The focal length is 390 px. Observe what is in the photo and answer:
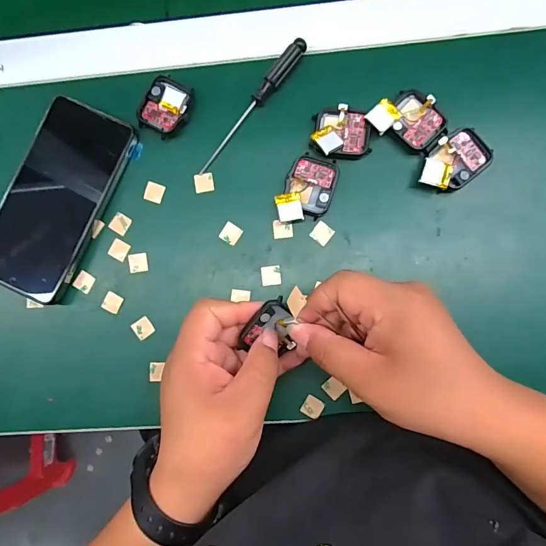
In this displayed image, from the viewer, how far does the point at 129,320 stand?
326 millimetres

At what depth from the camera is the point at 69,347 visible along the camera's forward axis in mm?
327

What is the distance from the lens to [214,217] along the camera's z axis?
0.324 meters

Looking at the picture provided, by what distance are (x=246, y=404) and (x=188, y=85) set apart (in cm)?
25.6

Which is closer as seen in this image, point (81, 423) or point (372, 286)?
point (372, 286)

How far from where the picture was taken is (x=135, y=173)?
32.8 centimetres

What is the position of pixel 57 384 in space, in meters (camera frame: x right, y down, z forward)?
(-0.180, 0.093, 0.325)

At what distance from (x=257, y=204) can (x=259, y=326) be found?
106 mm

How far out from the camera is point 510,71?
0.316 meters

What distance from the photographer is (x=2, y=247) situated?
321 mm

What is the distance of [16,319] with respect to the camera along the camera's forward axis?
0.331m

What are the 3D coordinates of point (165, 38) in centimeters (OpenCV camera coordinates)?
(-11.6, -25.3, 42.4)

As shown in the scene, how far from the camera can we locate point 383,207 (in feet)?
1.037

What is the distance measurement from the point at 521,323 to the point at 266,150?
0.244 meters

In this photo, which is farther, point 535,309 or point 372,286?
point 535,309

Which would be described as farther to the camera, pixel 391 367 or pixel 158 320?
pixel 158 320

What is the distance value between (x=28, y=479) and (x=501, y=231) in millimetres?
1071

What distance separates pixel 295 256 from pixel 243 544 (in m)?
0.199

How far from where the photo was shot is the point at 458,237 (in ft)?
1.024

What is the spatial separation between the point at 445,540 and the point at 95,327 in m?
0.290

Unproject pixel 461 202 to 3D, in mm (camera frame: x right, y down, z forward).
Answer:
(150, -56, 314)
